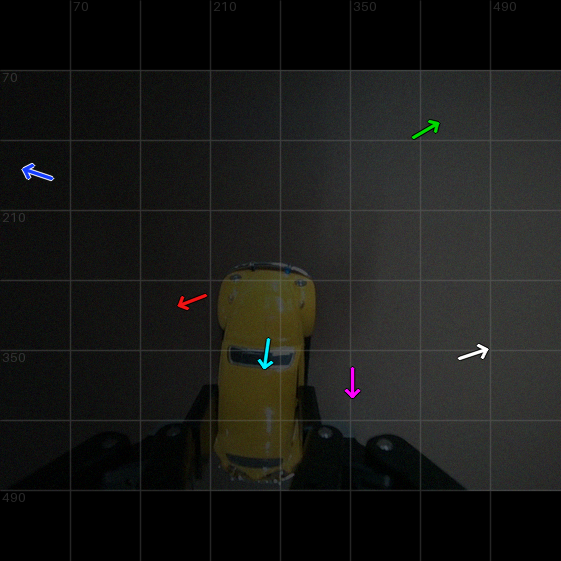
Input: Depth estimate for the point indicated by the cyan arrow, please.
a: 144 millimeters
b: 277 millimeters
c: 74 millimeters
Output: a
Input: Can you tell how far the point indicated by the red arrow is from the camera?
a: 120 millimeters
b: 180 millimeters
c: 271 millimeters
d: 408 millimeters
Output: b
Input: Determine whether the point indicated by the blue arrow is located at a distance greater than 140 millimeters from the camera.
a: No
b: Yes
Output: b
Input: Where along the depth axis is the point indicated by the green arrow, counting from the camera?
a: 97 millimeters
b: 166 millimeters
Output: b
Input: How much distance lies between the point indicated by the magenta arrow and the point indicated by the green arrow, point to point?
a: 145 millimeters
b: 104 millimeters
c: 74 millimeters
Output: a
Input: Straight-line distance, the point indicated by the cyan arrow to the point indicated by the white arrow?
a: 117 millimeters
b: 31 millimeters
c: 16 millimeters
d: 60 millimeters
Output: a
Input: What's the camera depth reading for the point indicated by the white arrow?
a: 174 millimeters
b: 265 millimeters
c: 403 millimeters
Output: a
